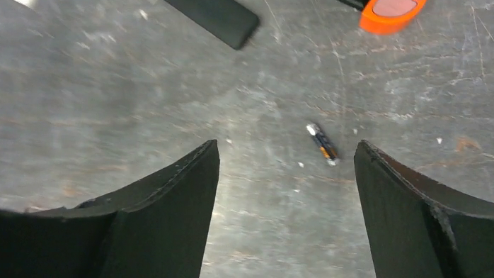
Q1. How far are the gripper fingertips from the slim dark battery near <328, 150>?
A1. My estimate: 12.7 centimetres.

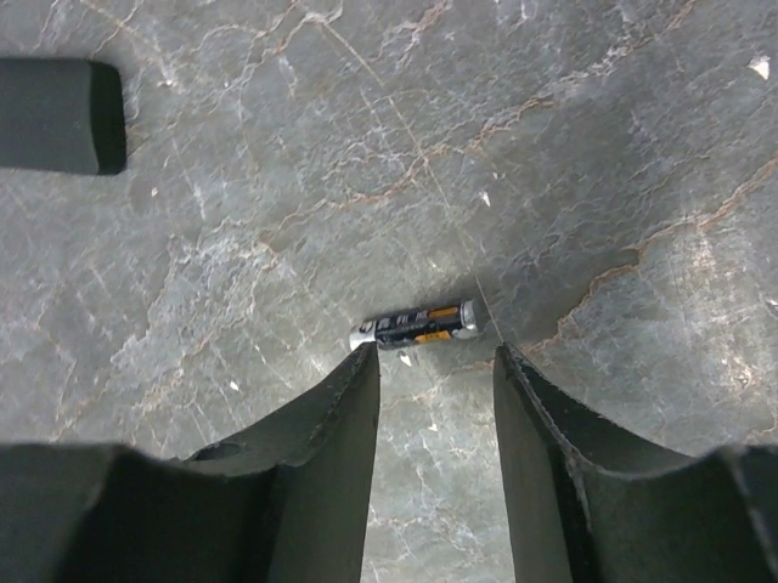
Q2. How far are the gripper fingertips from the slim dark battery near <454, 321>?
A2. My estimate: 1.0 centimetres.

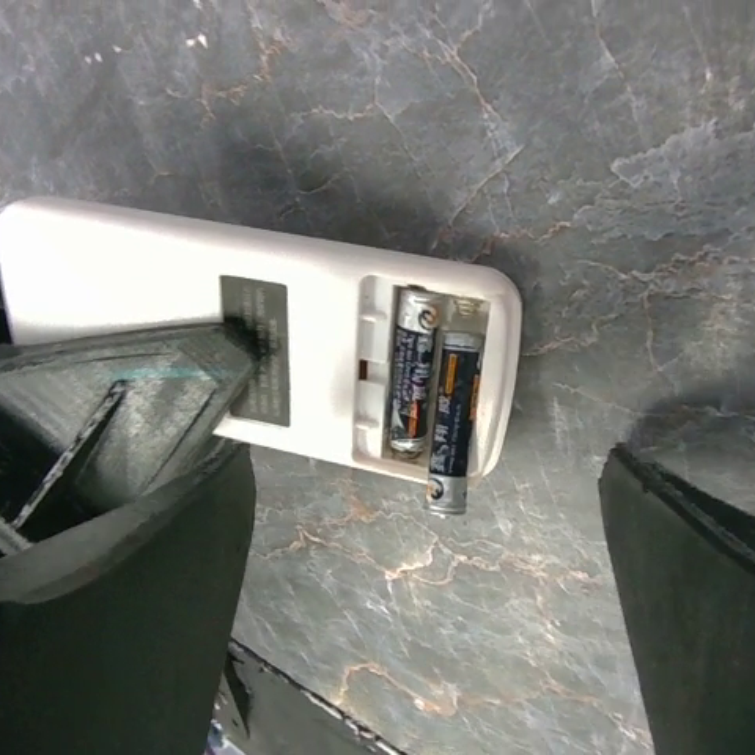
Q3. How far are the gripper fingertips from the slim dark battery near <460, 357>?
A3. My estimate: 2.3 centimetres.

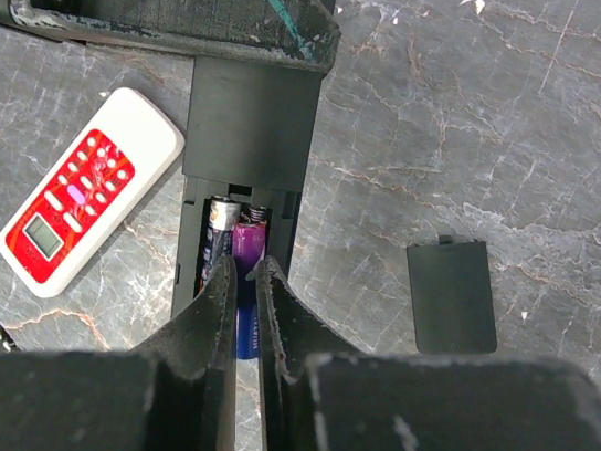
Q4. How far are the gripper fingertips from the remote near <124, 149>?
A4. My estimate: 15.6 centimetres.

